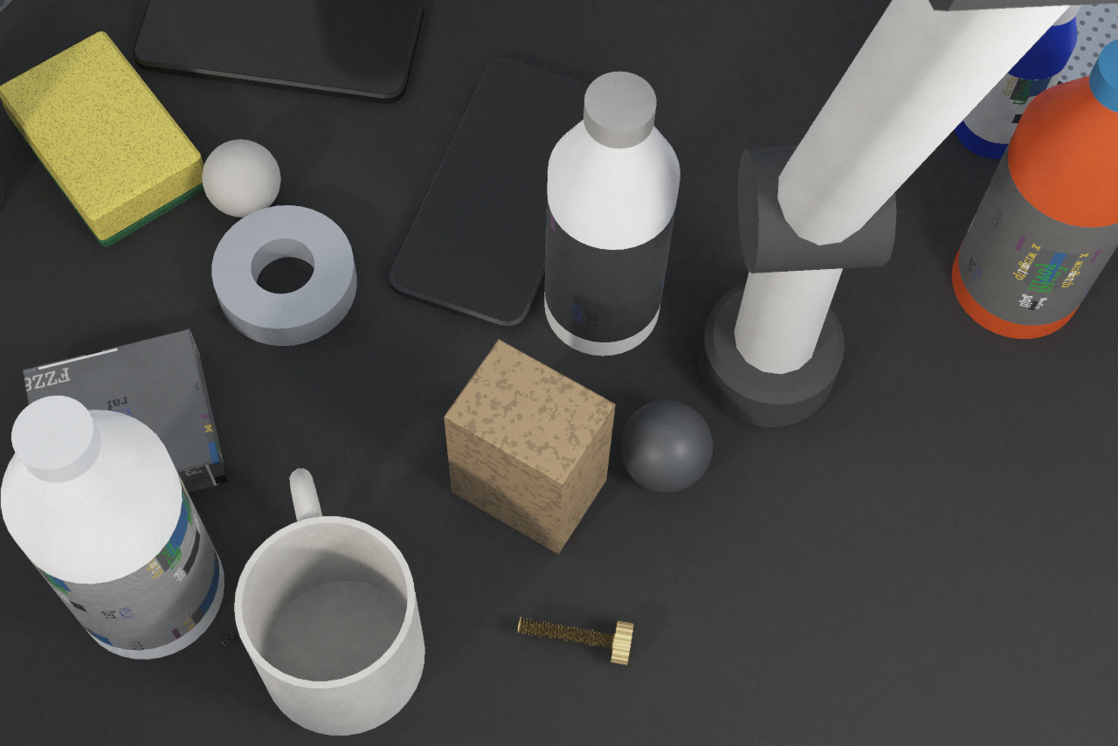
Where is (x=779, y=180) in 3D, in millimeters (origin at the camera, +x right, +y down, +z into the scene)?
(89, -78, 673)

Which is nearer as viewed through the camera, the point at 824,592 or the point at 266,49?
the point at 824,592

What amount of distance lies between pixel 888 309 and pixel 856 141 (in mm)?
311

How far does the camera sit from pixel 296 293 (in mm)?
832

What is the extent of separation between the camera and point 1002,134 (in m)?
0.876

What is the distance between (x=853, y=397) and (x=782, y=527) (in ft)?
0.261

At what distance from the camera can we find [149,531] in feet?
2.166

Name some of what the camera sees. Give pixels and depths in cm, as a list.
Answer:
- bottle [610, 219]: 72.6 cm

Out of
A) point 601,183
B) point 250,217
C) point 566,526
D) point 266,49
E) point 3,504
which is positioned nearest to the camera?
point 3,504

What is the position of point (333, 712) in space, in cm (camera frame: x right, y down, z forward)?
(-9.7, 14.6, 71.8)

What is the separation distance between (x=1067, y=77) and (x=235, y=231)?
1463 mm

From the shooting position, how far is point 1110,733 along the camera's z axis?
762 millimetres

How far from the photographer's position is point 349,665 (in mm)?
765

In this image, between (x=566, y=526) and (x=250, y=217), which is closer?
(x=566, y=526)

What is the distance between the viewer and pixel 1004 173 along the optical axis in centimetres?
77.1

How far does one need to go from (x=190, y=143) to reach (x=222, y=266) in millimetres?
70

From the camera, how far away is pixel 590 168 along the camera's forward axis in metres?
0.713

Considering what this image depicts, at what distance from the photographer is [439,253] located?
33.68 inches
